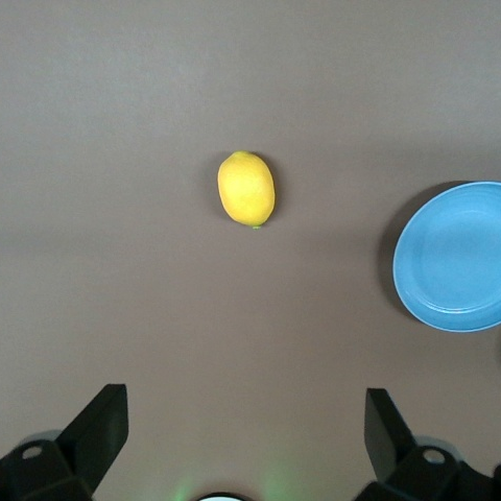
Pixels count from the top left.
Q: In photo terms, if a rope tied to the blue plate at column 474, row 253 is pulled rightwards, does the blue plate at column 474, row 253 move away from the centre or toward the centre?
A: Away from the centre.
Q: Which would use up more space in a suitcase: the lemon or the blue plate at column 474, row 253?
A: The blue plate.
